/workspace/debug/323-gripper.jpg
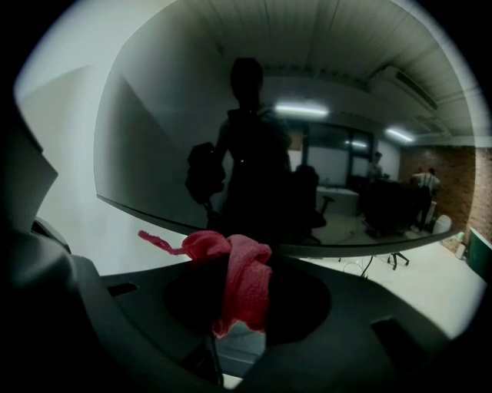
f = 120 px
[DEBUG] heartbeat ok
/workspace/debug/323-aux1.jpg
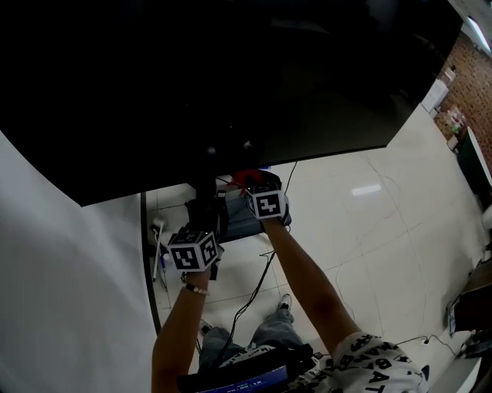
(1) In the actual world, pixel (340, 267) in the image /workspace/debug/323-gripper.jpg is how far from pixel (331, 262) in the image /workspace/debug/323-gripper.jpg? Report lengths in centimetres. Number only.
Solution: 12.8
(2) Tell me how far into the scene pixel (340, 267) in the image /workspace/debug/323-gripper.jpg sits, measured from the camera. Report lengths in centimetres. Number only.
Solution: 103.3
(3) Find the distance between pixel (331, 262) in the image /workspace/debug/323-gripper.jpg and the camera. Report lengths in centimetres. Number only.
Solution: 114.5
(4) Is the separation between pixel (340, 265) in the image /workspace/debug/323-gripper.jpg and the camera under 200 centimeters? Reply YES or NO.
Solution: YES
